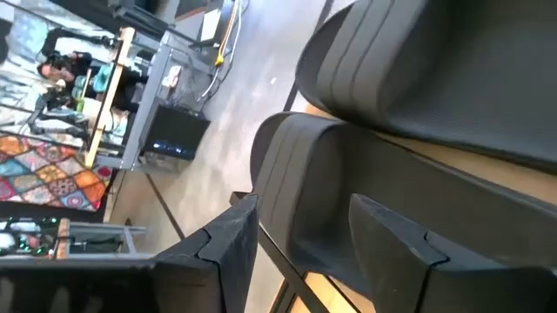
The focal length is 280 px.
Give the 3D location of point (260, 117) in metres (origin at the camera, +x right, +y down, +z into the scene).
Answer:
(-0.150, -0.306, 2.079)

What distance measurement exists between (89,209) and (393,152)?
5126 mm

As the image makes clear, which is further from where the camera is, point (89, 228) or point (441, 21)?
point (89, 228)

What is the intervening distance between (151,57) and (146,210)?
1862mm

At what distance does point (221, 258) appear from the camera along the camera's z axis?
61mm

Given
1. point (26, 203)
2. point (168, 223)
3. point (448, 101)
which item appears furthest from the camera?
point (26, 203)

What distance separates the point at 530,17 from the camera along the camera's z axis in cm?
13.5

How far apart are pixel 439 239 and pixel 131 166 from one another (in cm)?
313.5

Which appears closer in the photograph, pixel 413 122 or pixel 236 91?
pixel 413 122

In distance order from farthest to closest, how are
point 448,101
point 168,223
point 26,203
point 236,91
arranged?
point 26,203 → point 168,223 → point 236,91 → point 448,101

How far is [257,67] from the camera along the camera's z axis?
7.341 ft

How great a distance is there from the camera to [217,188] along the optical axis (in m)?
2.369

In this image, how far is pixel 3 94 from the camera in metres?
3.291

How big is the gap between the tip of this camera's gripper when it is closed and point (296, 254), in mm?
77

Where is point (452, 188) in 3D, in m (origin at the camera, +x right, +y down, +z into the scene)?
(0.090, 0.015, 0.146)

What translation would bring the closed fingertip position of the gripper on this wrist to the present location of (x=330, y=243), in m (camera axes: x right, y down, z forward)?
(0.024, 0.039, 0.085)

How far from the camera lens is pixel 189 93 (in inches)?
110.86

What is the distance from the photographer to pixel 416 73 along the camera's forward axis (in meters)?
0.159

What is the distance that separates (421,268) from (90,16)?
432.2 cm

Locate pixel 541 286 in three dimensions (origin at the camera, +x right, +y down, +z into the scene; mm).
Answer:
(34, 17, 37)

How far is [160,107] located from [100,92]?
0.544m

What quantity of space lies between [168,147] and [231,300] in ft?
9.181

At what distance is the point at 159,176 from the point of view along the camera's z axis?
341.4 centimetres

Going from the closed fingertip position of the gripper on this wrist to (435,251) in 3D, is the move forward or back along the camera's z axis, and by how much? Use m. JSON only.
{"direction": "back", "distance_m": 0.047}

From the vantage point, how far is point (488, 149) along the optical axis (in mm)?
133

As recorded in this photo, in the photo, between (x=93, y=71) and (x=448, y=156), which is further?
(x=93, y=71)

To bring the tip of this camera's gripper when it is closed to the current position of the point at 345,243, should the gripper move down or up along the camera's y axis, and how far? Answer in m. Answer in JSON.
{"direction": "down", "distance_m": 0.038}
